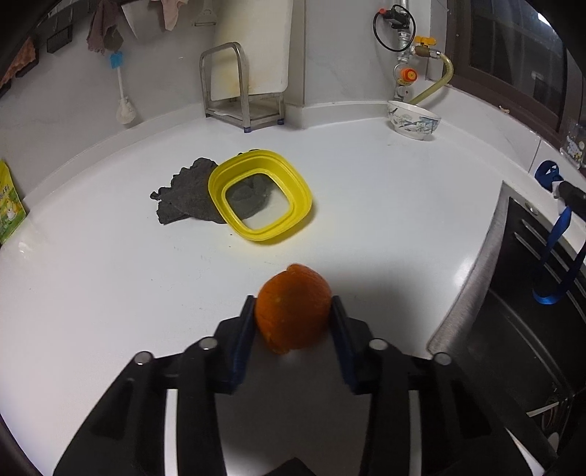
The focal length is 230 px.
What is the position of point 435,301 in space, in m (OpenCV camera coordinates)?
(0.100, 0.039, 0.131)

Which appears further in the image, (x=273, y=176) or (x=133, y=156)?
(x=133, y=156)

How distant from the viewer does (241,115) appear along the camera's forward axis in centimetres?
34.5

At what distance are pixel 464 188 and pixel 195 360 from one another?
1.155ft

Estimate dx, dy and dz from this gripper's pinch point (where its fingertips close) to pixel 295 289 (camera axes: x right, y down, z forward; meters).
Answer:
(0.001, -0.015, -0.027)

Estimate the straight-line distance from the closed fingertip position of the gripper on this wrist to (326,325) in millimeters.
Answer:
29

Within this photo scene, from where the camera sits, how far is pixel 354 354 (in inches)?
2.85

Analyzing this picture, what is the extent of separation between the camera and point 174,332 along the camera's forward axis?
0.382ft

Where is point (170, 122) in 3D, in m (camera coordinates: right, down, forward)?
(-0.289, -0.291, 0.415)

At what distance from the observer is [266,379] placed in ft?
0.33

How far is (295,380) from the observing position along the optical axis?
10.1 cm

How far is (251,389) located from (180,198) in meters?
0.16

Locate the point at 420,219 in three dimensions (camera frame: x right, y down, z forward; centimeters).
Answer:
(12.3, -2.6, 19.2)

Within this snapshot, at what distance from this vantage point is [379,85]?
15.74 inches

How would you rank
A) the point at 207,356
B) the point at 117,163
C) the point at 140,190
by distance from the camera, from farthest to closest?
the point at 117,163, the point at 140,190, the point at 207,356

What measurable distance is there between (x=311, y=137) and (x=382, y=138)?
133 millimetres

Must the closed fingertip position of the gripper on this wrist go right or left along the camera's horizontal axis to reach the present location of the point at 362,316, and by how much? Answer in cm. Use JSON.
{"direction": "right", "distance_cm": 4.2}

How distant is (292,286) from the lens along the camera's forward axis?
10.4 centimetres

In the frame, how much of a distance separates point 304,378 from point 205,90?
1.860ft

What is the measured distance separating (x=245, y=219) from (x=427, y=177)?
0.24 m

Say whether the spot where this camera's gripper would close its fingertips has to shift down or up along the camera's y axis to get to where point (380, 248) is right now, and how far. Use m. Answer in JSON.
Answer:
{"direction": "up", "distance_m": 0.033}

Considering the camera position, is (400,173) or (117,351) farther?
(400,173)

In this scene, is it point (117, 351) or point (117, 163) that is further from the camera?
point (117, 163)

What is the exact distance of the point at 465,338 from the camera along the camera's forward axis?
0.11m

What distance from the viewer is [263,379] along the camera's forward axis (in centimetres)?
10.1

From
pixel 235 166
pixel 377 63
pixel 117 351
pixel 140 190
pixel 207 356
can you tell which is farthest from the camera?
pixel 377 63

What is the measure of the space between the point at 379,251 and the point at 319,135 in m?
0.25
